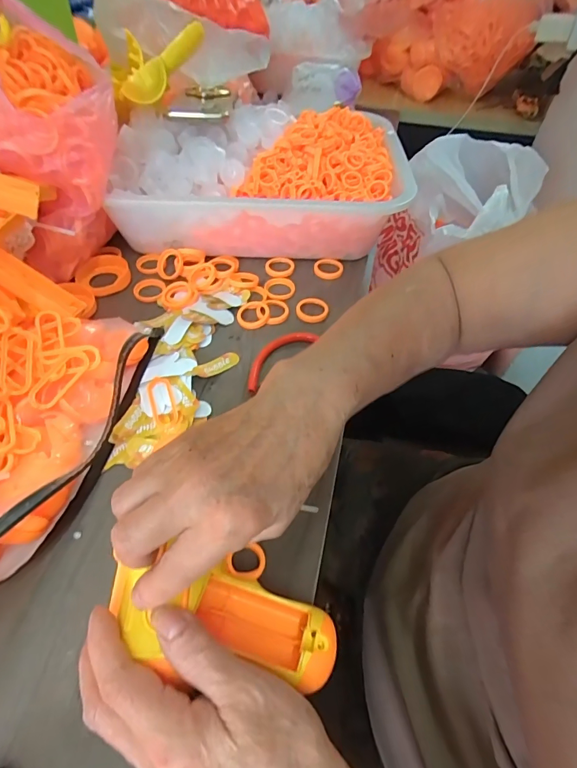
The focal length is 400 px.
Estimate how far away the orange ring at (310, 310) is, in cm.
44.2
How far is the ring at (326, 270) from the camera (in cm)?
49.0
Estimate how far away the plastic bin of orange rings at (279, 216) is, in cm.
50.9
